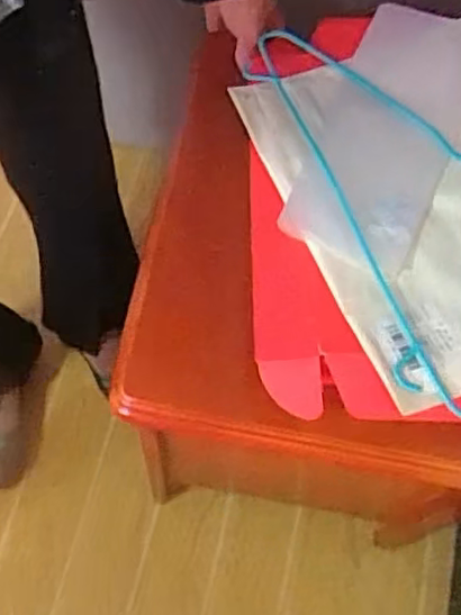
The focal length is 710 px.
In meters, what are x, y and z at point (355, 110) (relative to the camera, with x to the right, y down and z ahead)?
(0.114, -0.180, 0.672)

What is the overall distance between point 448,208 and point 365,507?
1.750 ft

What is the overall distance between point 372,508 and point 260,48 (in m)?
0.640

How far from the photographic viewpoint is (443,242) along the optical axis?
614 mm

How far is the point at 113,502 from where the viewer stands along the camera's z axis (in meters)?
1.002

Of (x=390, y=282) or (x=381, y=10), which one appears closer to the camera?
(x=390, y=282)

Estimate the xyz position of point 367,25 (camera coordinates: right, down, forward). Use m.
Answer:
(0.131, -0.271, 0.708)

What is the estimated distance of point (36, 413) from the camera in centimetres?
104.1

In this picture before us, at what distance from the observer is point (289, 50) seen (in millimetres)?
695

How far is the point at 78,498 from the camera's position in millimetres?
1000

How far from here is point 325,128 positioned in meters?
0.662

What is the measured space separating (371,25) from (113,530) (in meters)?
0.714

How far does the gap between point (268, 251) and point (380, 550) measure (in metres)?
0.591

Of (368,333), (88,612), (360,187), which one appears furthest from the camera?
(88,612)

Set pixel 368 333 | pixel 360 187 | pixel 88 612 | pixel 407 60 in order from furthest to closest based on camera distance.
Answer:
pixel 88 612, pixel 407 60, pixel 360 187, pixel 368 333

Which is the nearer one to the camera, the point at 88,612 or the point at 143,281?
the point at 143,281

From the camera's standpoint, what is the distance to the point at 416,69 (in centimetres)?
69.3

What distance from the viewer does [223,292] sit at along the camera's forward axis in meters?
0.680

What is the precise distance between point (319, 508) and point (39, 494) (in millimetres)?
404

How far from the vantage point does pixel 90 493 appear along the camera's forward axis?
100.4cm

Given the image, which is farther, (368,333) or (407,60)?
(407,60)

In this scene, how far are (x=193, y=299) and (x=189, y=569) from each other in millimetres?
485

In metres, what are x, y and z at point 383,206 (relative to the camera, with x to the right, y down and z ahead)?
(0.130, -0.086, 0.621)
